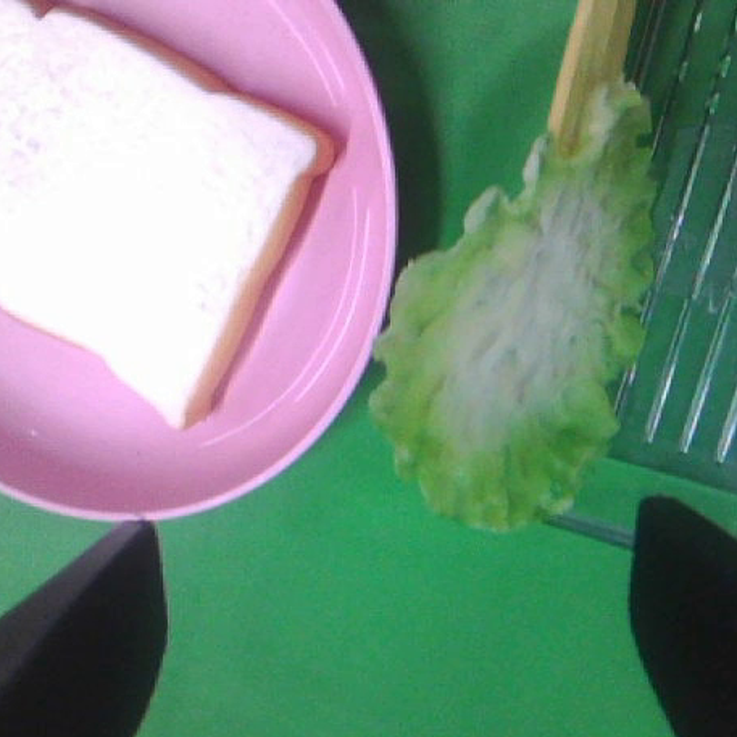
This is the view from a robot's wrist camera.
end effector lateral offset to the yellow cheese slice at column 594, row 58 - 2.0 inches right
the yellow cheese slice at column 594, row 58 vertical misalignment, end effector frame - 2.8 inches up
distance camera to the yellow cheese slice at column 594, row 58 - 7.3 inches
